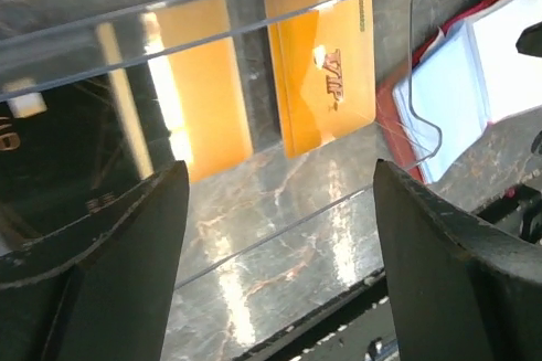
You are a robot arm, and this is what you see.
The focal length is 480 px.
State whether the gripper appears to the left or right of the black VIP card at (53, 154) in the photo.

Right.

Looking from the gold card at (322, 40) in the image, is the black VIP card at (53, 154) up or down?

Down.

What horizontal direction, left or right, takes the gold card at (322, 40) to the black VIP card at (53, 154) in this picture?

Left.

